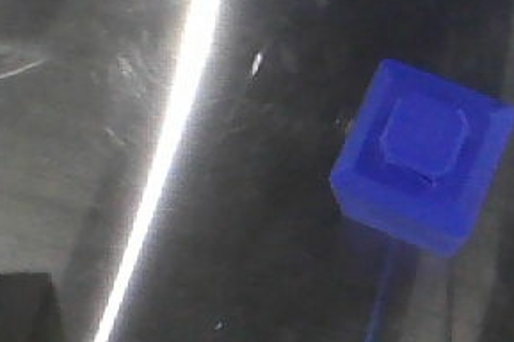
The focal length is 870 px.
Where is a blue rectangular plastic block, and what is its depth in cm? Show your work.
Pixel: (422, 150)
Edge pixels: (352, 131), (487, 185)
Apparent size = sqrt((487 - 352)**2 + (185 - 131)**2) = 145 px
Actual size ~ 4.4 cm
Distance from the camera = focal length * actual size / apparent size = 870 * 4.4 / 145 = 26.4 cm
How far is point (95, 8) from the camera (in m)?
0.36
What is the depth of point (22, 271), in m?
0.31
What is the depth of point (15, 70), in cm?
35.4
